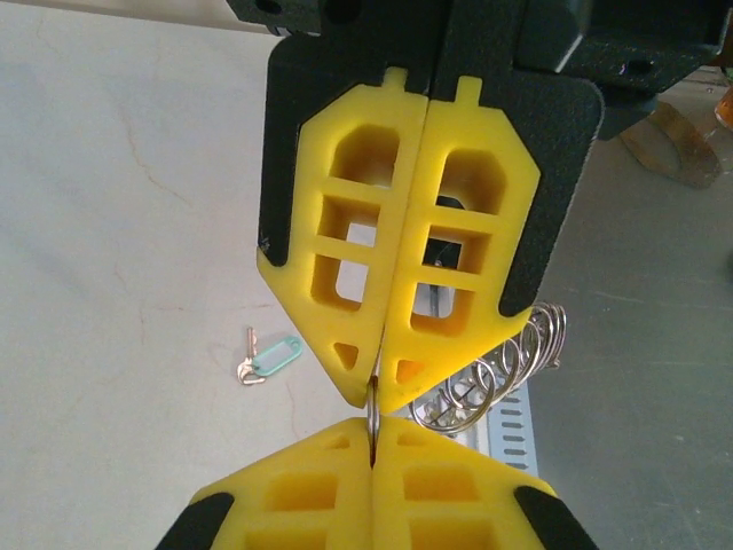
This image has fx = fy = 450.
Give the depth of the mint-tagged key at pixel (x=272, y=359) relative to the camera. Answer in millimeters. roughly 398 millimetres
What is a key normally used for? opening locks
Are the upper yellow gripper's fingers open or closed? The upper yellow gripper's fingers are closed together.
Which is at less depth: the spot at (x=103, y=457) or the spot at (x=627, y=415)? the spot at (x=103, y=457)
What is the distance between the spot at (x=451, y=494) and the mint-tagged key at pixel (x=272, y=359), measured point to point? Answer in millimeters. roughly 342 millimetres
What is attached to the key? a mint-green tag
